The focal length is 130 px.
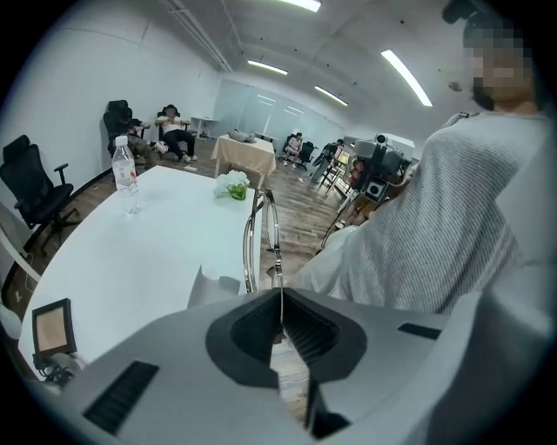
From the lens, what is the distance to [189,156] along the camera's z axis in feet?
7.290

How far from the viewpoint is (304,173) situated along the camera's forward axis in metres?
4.250

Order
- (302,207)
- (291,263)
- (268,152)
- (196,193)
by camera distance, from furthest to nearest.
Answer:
(302,207) → (268,152) → (291,263) → (196,193)

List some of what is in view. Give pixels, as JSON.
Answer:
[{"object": "glasses", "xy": [251, 239]}]

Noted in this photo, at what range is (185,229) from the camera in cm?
34.3

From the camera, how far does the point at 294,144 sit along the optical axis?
14.092 feet

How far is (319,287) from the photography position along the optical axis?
396mm

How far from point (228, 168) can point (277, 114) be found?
10.652 ft

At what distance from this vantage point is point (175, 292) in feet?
0.709

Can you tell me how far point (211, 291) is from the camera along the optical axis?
0.251m

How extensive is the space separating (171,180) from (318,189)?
11.597ft

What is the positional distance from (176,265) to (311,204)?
252.5cm

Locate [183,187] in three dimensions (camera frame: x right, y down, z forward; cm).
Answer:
(-40.8, -15.6, 47.6)

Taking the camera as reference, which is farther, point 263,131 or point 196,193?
point 263,131

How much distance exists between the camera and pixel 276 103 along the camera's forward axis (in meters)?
3.589

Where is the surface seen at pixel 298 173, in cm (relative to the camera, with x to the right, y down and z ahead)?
(61.0, -159.1, 393.7)

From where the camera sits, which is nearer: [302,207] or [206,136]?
[302,207]

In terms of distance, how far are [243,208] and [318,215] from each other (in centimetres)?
201.6
